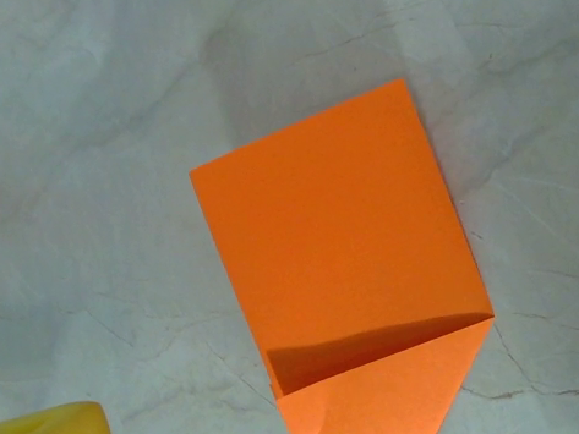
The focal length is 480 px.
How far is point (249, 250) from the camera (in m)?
0.20
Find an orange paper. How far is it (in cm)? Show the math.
Location: (329, 213)
Edge pixels: (262, 357), (478, 273)
Size in the image = sqrt((478 - 262)**2 + (357 - 273)**2) = 232 px
True size ~ 9.3 cm
Distance = focal length * true size / size in the image = 480 * 9.3 / 232 = 19.2 cm
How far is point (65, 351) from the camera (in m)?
0.35
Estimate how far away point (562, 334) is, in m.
0.17
